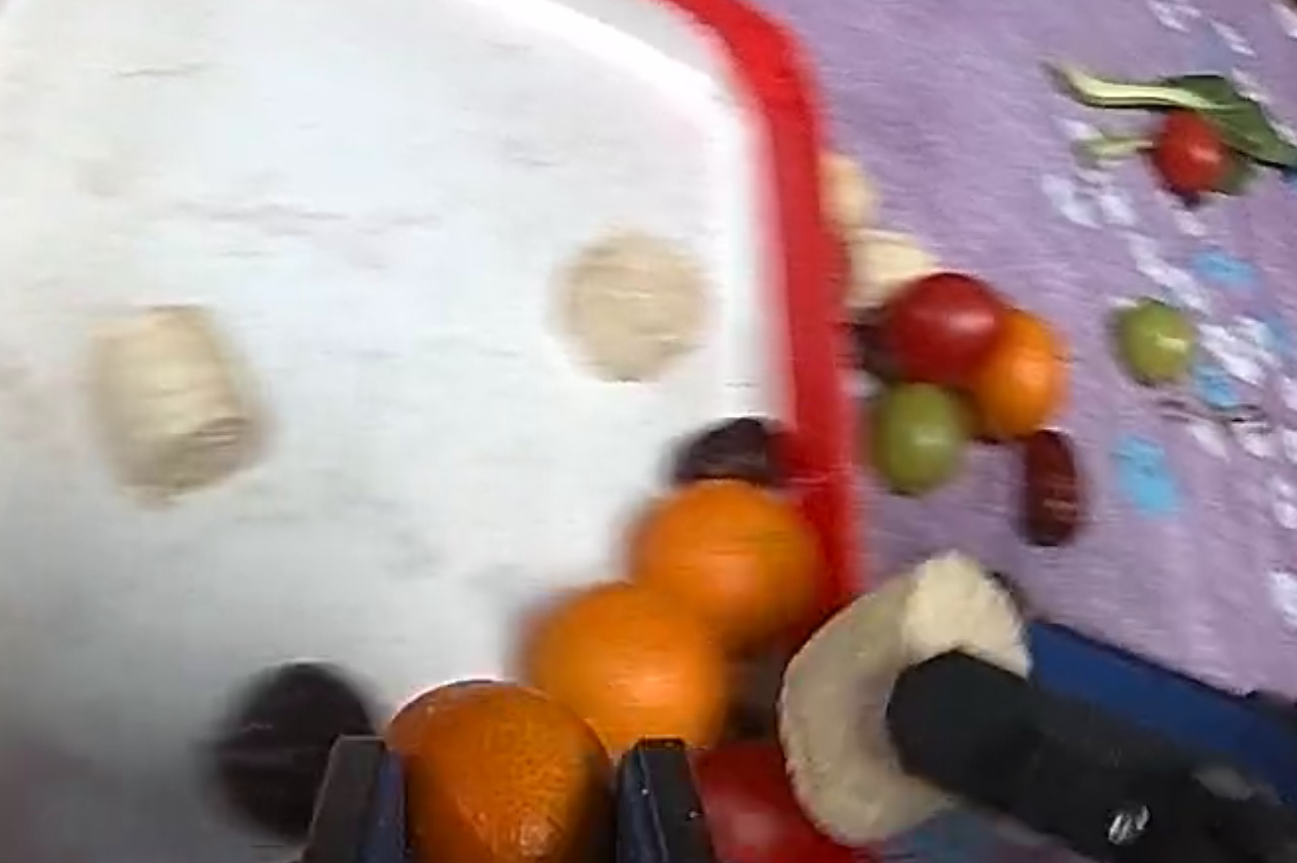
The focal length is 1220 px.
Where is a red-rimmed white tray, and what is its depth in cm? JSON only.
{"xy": [242, 56], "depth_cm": 25.8}
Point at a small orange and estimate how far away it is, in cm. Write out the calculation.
Position in the image: (626, 664)
Edge pixels: (560, 602), (715, 738)
Span in pixels = √((715 - 560)² + (738 - 602)²) = 206 px
Physical span ≈ 3.7 cm
Depth = focal length · physical span / span in pixels = 1220 · 3.7 / 206 = 21.9 cm
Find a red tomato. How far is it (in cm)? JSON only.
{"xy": [945, 323], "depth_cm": 28.5}
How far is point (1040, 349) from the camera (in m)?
0.301
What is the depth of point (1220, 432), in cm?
37.9
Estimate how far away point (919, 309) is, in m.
0.288
